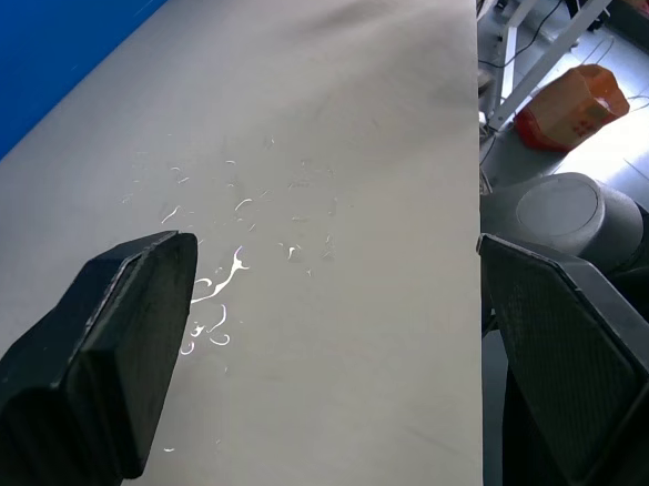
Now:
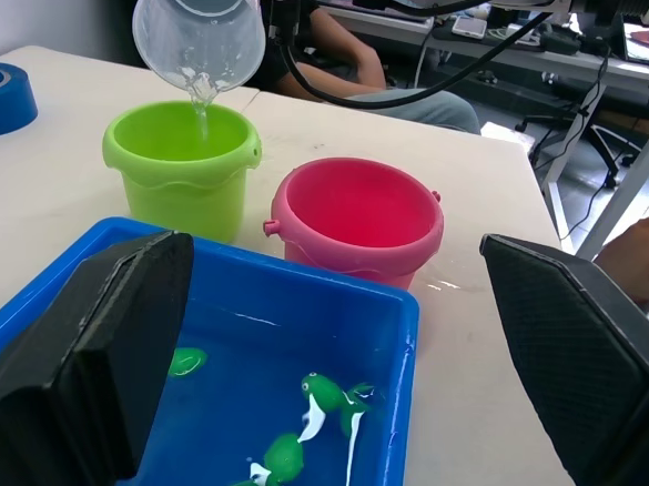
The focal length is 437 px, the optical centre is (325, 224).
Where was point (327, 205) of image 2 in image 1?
out of view
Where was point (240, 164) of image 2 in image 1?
out of view
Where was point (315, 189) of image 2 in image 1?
out of view
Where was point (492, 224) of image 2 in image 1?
out of view
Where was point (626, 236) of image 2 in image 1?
[563, 80]
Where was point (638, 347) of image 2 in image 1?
on the gripper
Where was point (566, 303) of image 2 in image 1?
on the gripper
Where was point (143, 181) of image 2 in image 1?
out of view
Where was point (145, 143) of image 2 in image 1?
out of view
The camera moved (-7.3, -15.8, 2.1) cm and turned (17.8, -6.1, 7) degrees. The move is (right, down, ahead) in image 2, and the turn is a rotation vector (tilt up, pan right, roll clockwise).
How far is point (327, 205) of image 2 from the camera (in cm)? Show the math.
In image 1: out of view, so can't triangulate
Depth by eye ≈ 32.6 cm
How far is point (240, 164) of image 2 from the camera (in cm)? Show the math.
In image 1: out of view, so can't triangulate
Depth by eye ≈ 30.7 cm
